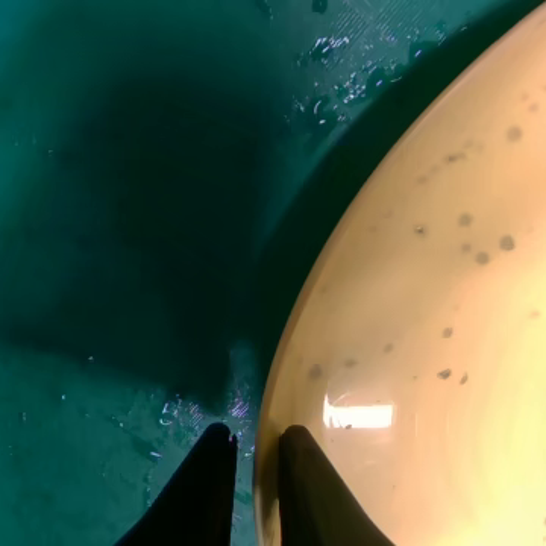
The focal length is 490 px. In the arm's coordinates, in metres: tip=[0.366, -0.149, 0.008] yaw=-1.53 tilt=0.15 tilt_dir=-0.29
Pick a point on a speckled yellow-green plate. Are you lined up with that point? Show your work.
Speckled yellow-green plate: pixel (505, 378)
Where the gripper would land: (251, 424)
Error right in the picture ≈ 0.056 m
Error up in the picture ≈ 0.007 m
Picture right, in the arm's axes = (cos(yaw), sin(yaw)) = (cos(-1.53), sin(-1.53)) = (0.041, -0.999)
Picture up, in the arm's axes = (-sin(yaw), cos(yaw)) = (0.999, 0.041)
Move = error right * picture right + error up * picture up = 0.056 * (0.041, -0.999) + 0.007 * (0.999, 0.041) = (0.009, -0.056) m
New position = tip + move = (0.366, -0.149) + (0.009, -0.056) = (0.375, -0.205) m
Length of the move = sqrt(0.009^2 + (-0.056)^2) = 0.057 m
Lined up (within 0.02 m)? 0.057 >= 0.02, so no
